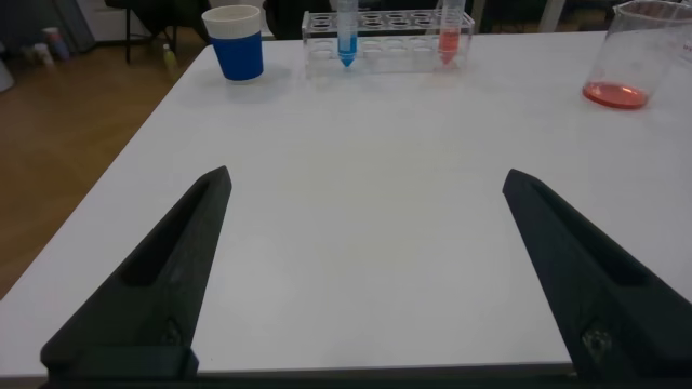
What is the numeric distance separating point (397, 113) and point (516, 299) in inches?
10.36

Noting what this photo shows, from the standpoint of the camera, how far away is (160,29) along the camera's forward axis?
2.593 metres

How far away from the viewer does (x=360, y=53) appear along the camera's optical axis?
1.707 feet

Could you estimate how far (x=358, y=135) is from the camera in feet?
1.312

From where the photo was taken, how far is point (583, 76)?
0.502m

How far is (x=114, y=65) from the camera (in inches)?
96.72

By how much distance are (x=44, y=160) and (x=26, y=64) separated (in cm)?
149.5

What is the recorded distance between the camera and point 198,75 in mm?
534

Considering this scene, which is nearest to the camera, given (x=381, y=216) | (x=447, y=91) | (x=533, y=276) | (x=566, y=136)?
(x=533, y=276)

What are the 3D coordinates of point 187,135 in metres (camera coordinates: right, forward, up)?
(-0.179, 0.409, 0.068)

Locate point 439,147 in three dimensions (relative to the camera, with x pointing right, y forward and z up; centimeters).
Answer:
(10.8, 37.9, 5.0)

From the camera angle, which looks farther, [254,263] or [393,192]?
[393,192]

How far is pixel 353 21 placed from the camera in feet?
1.548

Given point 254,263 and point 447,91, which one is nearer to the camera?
point 254,263

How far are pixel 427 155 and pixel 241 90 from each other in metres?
0.282

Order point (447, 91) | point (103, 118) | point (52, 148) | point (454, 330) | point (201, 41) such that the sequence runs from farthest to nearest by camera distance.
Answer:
point (201, 41), point (103, 118), point (52, 148), point (447, 91), point (454, 330)

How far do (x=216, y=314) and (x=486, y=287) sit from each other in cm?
19.1

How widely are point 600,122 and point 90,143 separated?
2.037 metres

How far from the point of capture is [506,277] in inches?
10.07

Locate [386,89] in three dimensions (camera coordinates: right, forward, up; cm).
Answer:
(6.4, 48.5, 14.5)

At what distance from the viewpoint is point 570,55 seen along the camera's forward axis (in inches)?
21.92

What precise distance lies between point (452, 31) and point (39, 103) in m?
2.528

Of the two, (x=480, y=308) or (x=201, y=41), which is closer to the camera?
(x=480, y=308)
